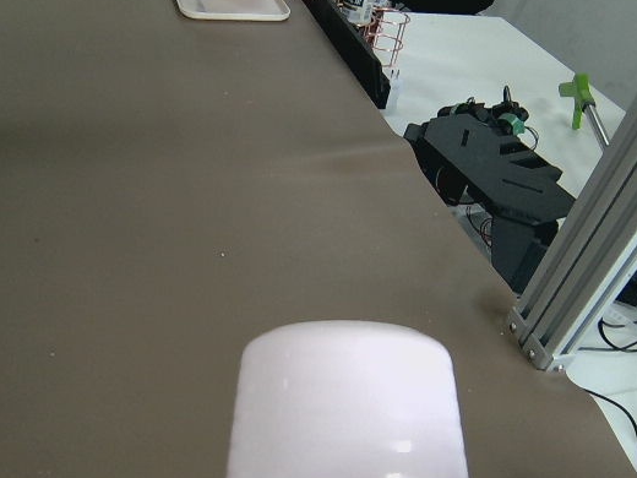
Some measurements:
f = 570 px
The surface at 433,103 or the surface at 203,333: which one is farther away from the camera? surface at 433,103
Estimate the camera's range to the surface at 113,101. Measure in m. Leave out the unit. 0.799
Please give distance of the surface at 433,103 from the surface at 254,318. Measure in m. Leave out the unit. 0.792
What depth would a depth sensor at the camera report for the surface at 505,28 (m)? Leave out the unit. 1.602
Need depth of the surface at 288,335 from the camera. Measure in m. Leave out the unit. 0.152
